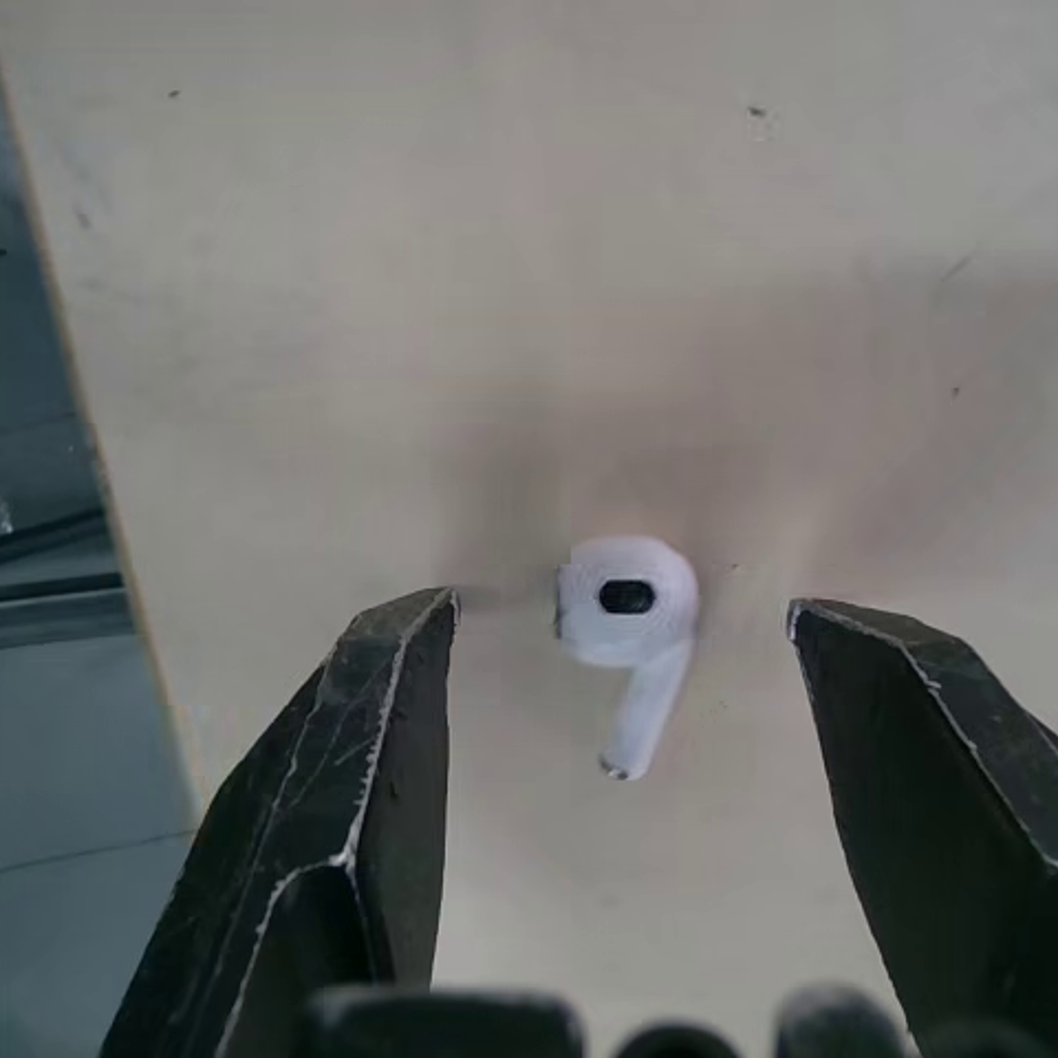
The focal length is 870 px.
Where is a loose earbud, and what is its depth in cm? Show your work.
Location: (629, 602)
Endpoints: (627, 536), (627, 779)
Apparent size = 779 - 536 = 243 px
True size ≈ 3.1 cm
Distance = focal length * true size / apparent size = 870 * 3.1 / 243 = 11.1 cm
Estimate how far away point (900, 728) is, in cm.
7.7
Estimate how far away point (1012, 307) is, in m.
0.097
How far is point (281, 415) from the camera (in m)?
0.102
